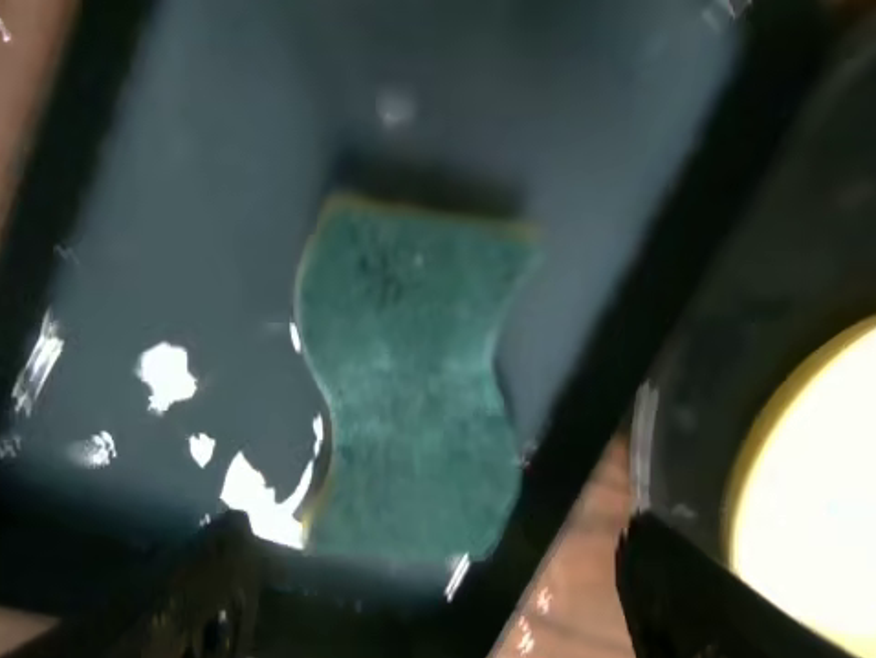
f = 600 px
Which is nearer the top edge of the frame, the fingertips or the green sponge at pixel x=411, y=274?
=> the green sponge at pixel x=411, y=274
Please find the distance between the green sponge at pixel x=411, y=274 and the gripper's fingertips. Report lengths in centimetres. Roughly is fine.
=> 10 cm
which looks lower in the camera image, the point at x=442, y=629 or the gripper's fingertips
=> the point at x=442, y=629
